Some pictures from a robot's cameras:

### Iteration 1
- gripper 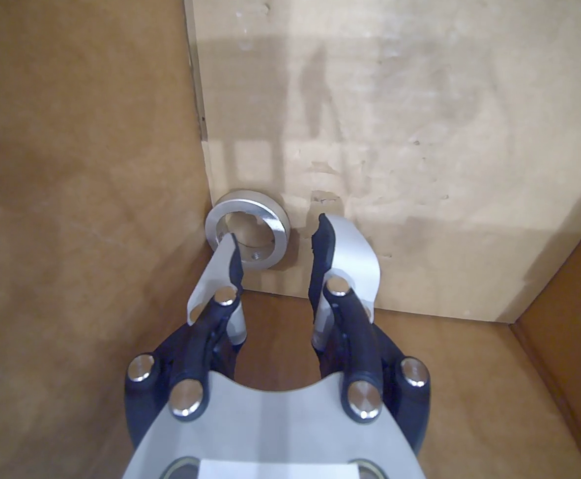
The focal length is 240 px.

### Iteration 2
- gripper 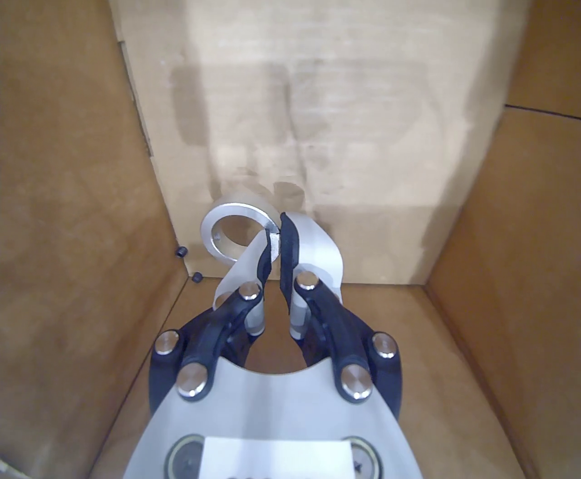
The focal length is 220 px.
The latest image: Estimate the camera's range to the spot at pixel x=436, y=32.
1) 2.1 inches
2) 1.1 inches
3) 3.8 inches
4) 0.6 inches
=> 3) 3.8 inches
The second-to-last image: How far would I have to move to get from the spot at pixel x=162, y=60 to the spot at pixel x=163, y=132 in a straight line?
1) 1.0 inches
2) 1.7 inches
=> 1) 1.0 inches
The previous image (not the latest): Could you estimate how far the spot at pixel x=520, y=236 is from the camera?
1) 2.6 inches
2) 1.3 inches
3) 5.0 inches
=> 3) 5.0 inches
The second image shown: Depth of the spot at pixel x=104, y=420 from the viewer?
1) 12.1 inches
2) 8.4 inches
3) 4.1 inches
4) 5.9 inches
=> 3) 4.1 inches
